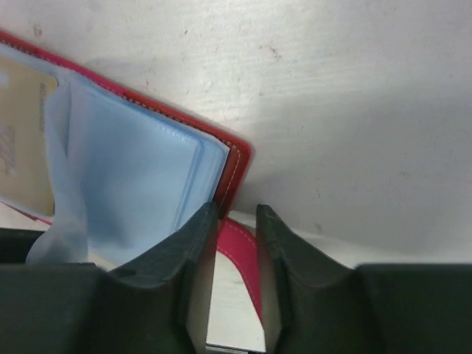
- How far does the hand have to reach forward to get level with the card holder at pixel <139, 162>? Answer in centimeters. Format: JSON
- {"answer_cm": 1.7}
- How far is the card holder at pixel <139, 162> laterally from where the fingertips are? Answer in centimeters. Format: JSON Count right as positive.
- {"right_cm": -4.3}
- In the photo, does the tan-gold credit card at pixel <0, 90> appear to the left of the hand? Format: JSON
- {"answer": true}
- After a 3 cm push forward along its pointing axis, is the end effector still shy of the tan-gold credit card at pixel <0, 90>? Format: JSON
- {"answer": true}
